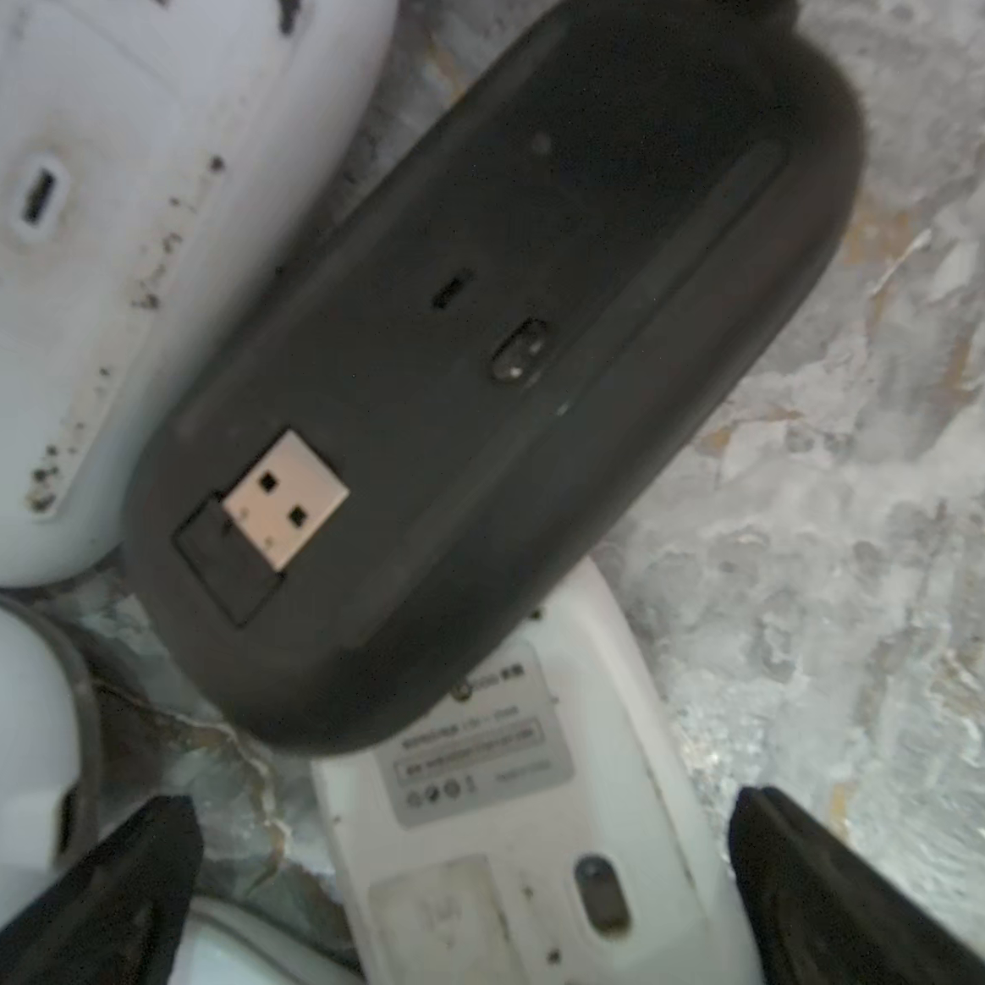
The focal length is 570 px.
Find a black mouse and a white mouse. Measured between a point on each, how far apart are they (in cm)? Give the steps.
Black mouse: pixel (499, 365), depth ≈ 7.1 cm
White mouse: pixel (528, 850), depth ≈ 8.0 cm
Offset in the image plane ≈ 6.2 cm
Depth offset = 8.0 − 7.1 = 0.9 cm
Distance = √(offset in the image plane² + depth offset²) = √(6.2² + 0.9²) = 6.3 cm
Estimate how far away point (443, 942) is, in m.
0.082
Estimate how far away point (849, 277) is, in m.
0.101
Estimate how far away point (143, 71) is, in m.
0.065
